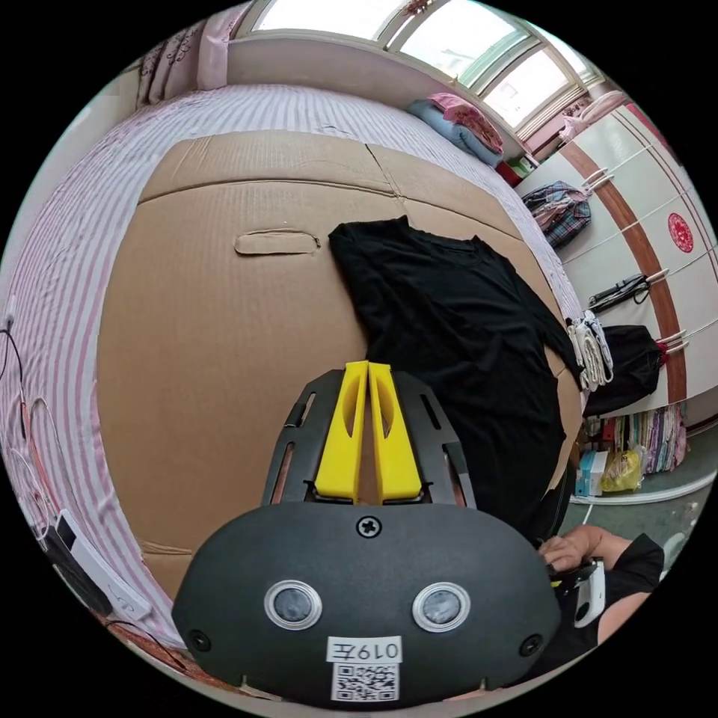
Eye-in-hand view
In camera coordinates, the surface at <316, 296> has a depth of 11 inches.
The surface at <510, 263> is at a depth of 21 inches.
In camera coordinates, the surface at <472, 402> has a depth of 13 inches.
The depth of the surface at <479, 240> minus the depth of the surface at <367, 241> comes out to 6 inches.
